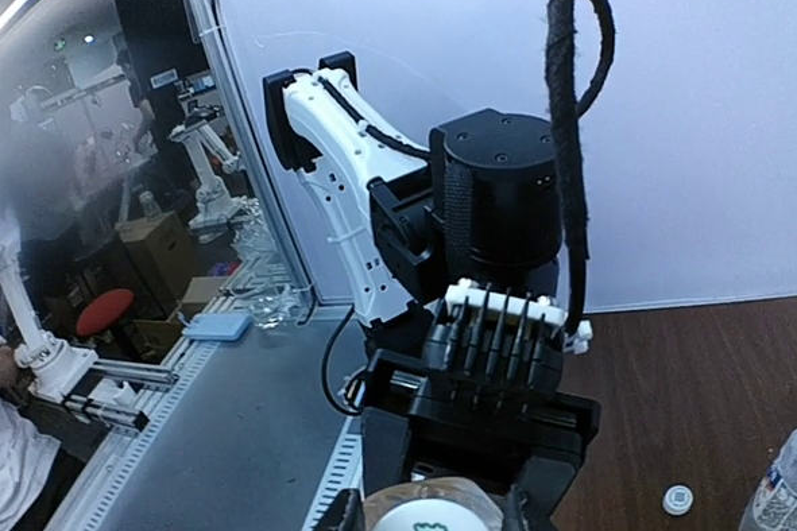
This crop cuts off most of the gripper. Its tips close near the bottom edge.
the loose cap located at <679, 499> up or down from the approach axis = down
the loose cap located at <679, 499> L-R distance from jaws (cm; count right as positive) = 26
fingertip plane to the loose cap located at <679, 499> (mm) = 193
